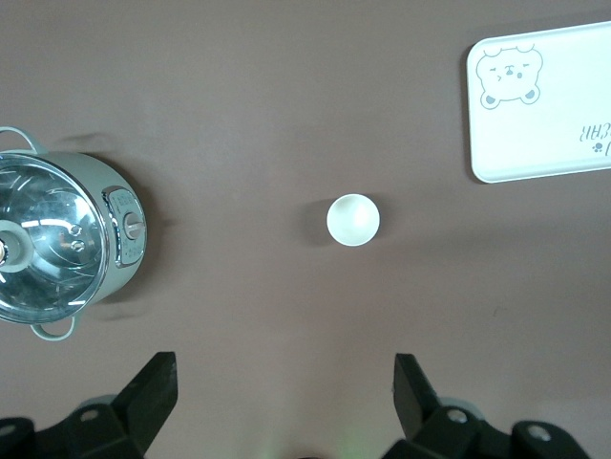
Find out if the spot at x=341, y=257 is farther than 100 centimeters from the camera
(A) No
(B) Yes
(A) No

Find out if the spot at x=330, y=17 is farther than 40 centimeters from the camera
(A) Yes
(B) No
(A) Yes

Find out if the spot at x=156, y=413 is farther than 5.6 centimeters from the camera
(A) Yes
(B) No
(A) Yes

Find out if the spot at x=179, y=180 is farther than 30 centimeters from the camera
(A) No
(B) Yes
(B) Yes

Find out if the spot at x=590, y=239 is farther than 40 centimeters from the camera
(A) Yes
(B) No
(A) Yes

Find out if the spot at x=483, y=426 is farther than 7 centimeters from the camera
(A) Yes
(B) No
(A) Yes

